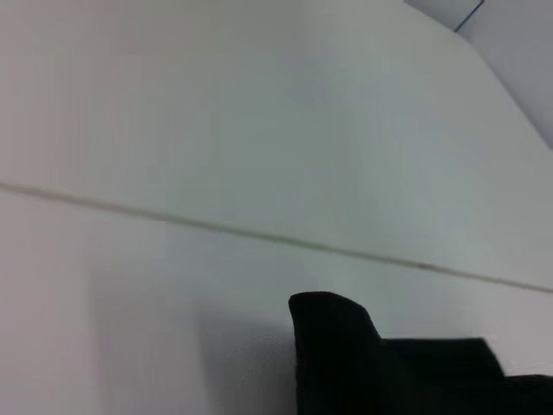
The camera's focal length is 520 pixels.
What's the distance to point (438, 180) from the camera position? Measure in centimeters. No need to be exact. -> 52 cm
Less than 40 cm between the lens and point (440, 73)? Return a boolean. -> False
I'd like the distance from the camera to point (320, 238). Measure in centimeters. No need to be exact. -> 36 cm
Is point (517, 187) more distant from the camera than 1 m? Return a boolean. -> False
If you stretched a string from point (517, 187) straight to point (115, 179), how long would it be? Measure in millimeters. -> 514 mm
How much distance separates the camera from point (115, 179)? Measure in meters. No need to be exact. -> 0.29 m
